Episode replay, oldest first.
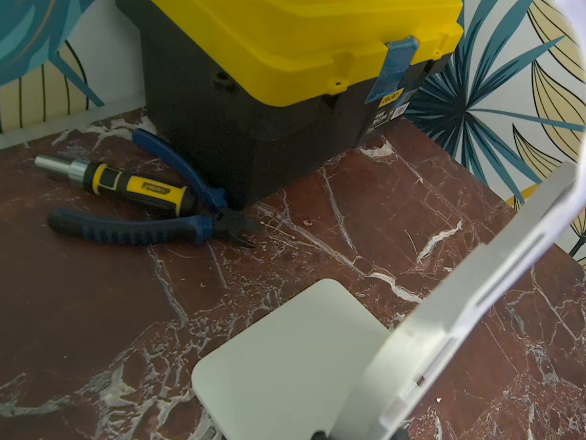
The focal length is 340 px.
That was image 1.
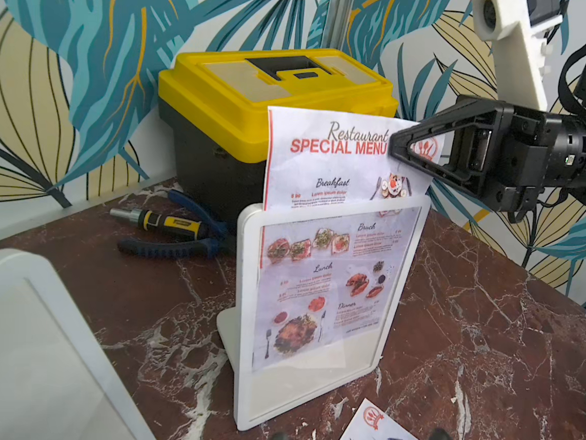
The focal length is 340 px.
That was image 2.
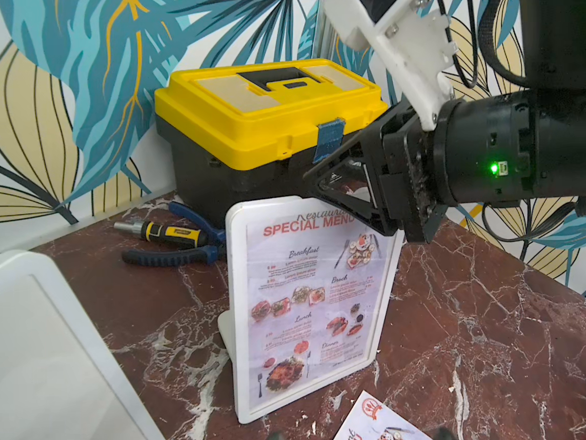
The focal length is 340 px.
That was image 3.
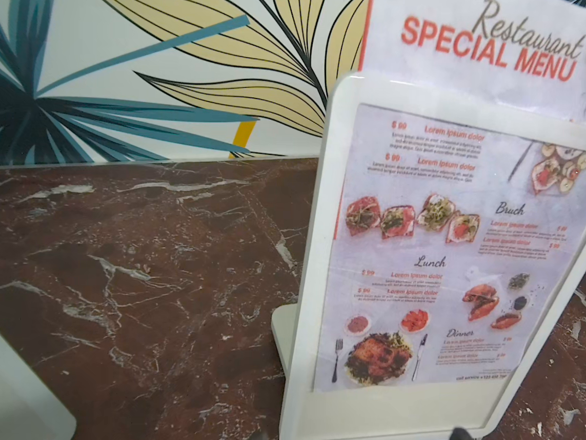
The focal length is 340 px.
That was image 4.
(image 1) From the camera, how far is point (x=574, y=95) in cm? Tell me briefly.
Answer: 45.7 cm or so.
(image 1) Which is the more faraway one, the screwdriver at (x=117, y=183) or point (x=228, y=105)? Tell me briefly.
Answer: The screwdriver at (x=117, y=183) is the more distant one.
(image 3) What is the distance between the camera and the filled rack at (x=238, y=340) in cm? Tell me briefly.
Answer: It's roughly 29.2 cm from the lens.
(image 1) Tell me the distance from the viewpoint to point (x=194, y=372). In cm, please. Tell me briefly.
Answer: Maybe 25.6 cm.
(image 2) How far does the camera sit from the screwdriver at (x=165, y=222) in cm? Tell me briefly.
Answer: It's 48.4 cm away.
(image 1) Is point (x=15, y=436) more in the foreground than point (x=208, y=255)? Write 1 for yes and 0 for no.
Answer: 1
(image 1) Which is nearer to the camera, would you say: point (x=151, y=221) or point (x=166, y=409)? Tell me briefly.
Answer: Closer: point (x=166, y=409)
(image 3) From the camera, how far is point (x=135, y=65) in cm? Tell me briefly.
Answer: 53.0 cm or so.
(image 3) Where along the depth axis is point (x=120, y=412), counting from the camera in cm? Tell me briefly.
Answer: Roughly 26.4 cm.
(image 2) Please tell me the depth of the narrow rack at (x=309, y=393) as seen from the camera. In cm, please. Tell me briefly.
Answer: The narrow rack at (x=309, y=393) sits about 35.5 cm away.
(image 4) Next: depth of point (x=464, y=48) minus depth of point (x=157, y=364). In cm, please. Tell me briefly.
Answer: Just about -13.8 cm.
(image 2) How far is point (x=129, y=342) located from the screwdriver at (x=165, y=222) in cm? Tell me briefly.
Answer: ~15.1 cm
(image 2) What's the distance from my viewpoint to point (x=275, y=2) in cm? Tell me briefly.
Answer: 63.2 cm.
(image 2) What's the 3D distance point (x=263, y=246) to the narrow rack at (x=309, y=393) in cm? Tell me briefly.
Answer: It comes to 19.4 cm.
